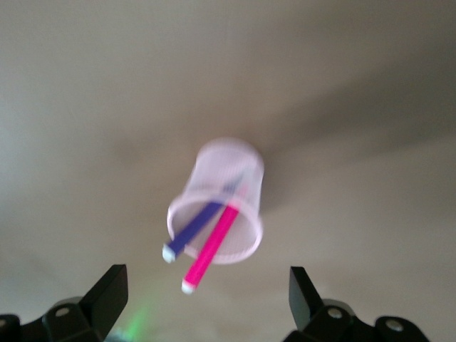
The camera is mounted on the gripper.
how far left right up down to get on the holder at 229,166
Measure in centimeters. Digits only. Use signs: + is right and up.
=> 1.2, 5.0
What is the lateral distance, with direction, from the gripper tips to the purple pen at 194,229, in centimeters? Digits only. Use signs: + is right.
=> -2.4
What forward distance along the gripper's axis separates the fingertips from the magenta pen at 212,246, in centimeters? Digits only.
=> 11.3
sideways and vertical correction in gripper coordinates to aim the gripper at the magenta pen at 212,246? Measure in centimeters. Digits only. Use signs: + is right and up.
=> -0.5, -2.9
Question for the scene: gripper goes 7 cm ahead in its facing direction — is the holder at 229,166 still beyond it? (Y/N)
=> Y
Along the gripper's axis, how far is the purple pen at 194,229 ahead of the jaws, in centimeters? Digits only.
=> 11.1
